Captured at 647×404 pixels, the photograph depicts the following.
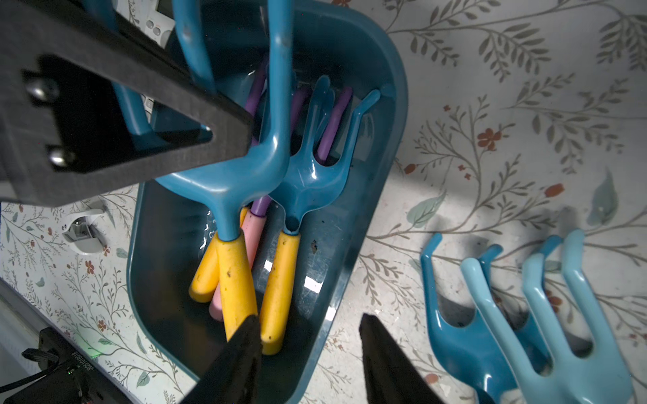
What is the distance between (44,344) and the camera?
1.156 ft

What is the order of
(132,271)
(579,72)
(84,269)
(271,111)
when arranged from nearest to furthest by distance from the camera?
1. (271,111)
2. (579,72)
3. (132,271)
4. (84,269)

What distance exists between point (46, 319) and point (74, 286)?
4.26 inches

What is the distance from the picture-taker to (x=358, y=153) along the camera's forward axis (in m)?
0.179

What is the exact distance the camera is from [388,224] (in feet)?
0.587

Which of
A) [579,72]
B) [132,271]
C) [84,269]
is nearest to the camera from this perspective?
[579,72]

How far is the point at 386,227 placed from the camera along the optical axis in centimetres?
18.0

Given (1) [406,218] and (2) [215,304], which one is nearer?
(1) [406,218]

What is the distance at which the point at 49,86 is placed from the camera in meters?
0.070

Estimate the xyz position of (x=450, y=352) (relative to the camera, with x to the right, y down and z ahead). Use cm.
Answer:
(9.7, 10.2, 16.1)

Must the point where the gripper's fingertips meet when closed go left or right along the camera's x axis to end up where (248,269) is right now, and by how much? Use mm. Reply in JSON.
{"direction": "left", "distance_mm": 40}

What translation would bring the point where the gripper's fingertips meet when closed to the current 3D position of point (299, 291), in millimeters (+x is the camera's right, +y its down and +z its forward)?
(-14, 29, 112)

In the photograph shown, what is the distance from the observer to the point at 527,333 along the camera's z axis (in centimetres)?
14.9

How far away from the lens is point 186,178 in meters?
0.106

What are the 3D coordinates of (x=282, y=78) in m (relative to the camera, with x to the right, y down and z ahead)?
(-0.013, -0.046, 0.093)

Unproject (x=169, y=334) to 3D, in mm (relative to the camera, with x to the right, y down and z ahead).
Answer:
(-117, 104, 185)

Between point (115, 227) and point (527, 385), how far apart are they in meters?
0.418

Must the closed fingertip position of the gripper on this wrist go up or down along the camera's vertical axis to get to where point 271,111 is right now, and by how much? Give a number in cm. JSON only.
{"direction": "up", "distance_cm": 8.6}

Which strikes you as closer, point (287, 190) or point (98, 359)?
point (287, 190)

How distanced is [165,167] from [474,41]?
0.196m

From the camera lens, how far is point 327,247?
195 mm

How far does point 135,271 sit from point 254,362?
0.151 m

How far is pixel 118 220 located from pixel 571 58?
43.9cm

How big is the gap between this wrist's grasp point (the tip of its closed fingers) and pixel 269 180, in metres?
0.065

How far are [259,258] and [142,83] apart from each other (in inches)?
6.57

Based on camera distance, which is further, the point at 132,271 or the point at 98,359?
the point at 98,359

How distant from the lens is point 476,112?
0.506 ft
